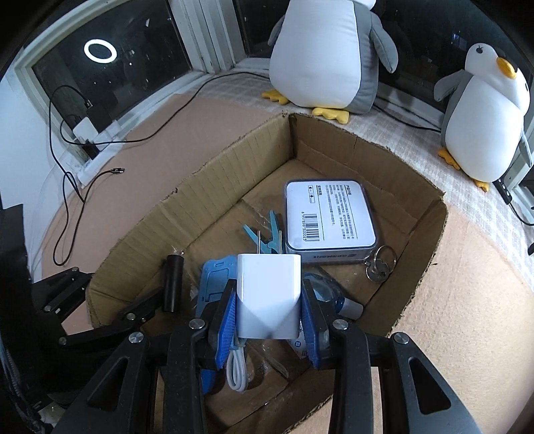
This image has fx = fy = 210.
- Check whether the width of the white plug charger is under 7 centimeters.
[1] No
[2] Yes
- 2
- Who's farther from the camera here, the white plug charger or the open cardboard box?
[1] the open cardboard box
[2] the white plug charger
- 1
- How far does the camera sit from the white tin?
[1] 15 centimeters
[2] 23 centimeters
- 1
